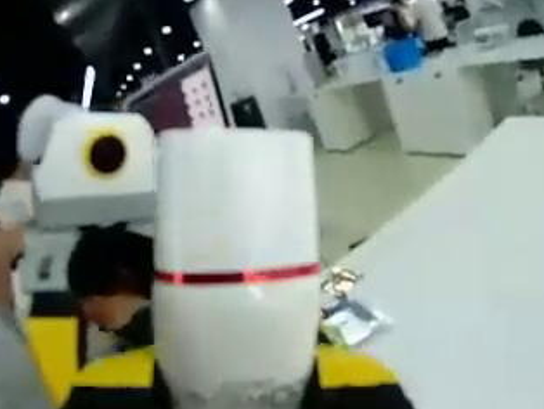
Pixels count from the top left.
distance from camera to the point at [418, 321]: 435 millimeters.
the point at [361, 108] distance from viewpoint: 3718 millimeters.
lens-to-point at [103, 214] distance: 189 millimeters.
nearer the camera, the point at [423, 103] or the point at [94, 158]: The point at [94, 158].
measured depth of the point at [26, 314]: 113 millimeters.
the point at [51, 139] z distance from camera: 166 millimeters.
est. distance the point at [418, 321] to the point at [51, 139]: 453 millimeters.
